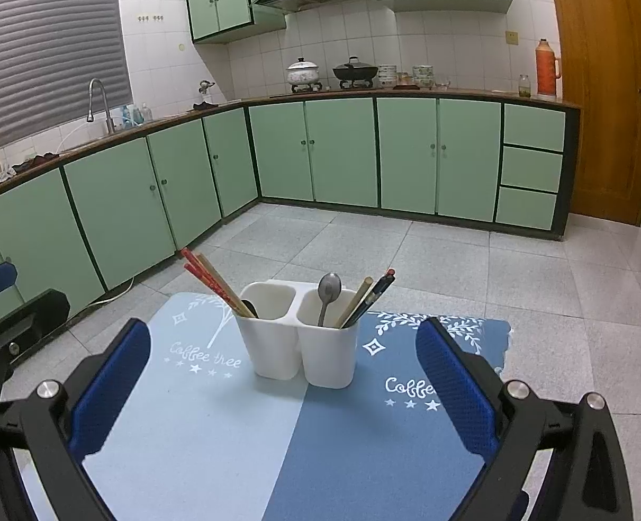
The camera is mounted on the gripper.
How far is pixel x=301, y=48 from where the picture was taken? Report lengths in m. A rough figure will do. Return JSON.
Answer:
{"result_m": 2.15}
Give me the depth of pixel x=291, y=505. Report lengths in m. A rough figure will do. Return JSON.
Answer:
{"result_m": 0.28}
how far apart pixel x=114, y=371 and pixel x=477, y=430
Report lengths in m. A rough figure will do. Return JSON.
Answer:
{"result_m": 0.11}
